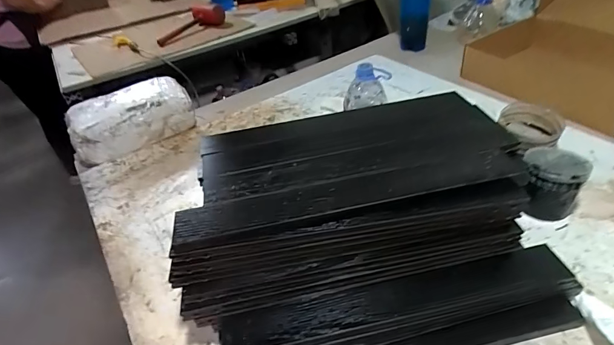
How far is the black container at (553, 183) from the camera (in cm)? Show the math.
Opposite edges: (554, 147), (554, 221)
Physical size ≈ 11.1 cm
Apparent size = 221 - 147 = 74 px
Focal length ≈ 370 px
Depth = focal length × physical size / apparent size = 370 × 11.1 / 74 = 55.5 cm
